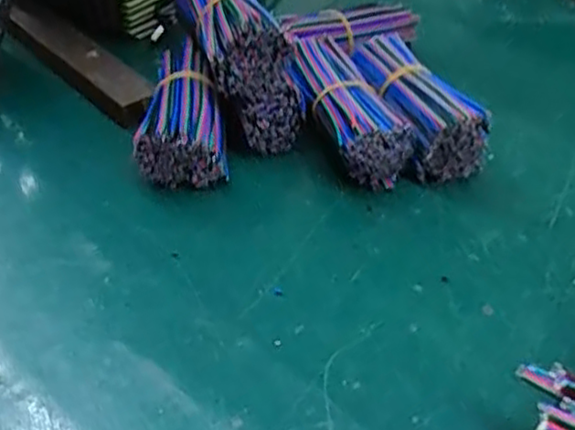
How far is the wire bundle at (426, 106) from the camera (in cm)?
39.0
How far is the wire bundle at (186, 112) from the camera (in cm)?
38.6
